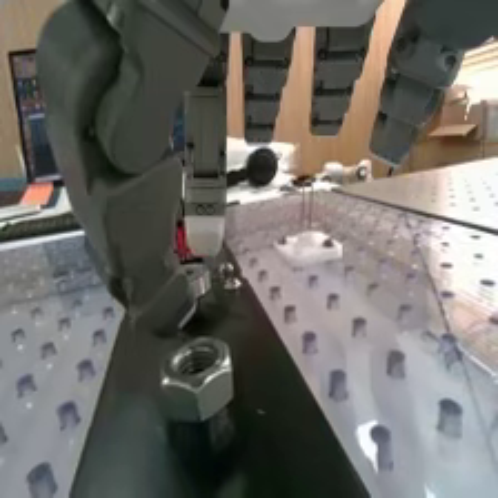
the large metal nut at (196, 379) is the destination; in depth from the camera, the black keyboard at (61, 223) goes closer
The answer for where the large metal nut at (196, 379) is vertically in the image relative to the black keyboard at (61, 223) is down.
Centring the monitor at (38, 158) horizontally in the photo means moving it to the right.
